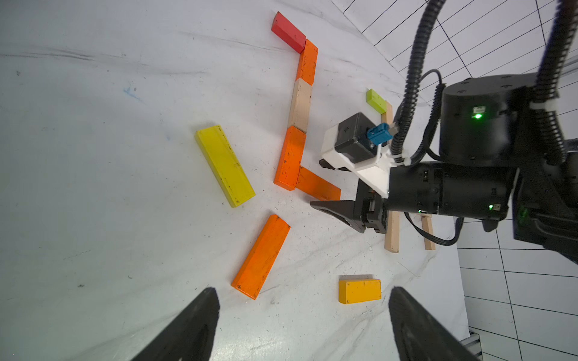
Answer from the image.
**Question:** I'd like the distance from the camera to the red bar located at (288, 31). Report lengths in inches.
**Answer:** 13.3 in

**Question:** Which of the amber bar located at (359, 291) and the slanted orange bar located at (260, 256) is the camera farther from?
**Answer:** the amber bar

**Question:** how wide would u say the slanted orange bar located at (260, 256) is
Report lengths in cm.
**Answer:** 3.1 cm

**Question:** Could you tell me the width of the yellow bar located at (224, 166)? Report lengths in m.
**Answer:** 0.030 m

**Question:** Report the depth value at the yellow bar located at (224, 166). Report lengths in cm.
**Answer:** 22.7 cm

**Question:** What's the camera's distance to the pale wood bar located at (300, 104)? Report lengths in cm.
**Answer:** 32.4 cm

